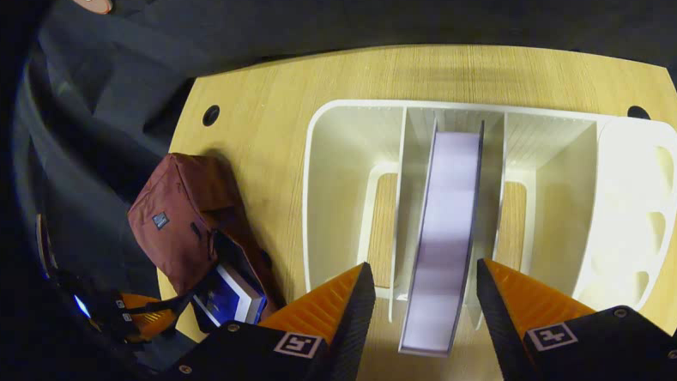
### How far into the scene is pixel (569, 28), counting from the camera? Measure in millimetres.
183 mm

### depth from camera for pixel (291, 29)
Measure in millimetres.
324 mm

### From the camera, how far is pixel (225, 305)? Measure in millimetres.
383 mm

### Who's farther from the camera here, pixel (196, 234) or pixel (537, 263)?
pixel (196, 234)

